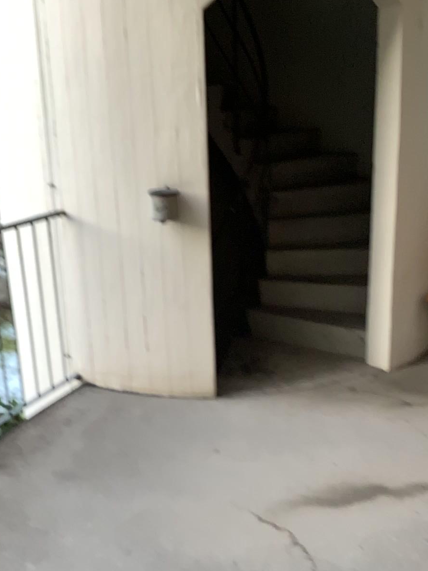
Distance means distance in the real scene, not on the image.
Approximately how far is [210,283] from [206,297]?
0.09 meters

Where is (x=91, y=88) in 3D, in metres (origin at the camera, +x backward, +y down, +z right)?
(-3.98, -1.00, -0.63)

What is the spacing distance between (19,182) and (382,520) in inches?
107

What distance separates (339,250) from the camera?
475 cm

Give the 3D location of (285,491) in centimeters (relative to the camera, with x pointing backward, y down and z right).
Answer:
(-318, 86, 30)

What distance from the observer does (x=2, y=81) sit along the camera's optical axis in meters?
4.40

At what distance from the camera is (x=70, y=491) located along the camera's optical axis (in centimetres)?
319

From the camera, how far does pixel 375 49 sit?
13.9 ft

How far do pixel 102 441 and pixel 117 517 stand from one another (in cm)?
73

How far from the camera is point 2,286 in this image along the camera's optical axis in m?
3.80

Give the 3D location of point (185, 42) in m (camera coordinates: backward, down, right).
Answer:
(-3.82, -1.18, -0.14)

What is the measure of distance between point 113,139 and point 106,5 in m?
0.64

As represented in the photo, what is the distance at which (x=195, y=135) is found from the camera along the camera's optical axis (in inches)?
154

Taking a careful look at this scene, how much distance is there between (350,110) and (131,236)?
1.47 meters

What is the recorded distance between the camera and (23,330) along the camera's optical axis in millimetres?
4274

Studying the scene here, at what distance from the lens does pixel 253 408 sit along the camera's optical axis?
407 cm

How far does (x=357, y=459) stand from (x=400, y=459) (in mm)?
190

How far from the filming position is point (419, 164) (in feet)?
15.1
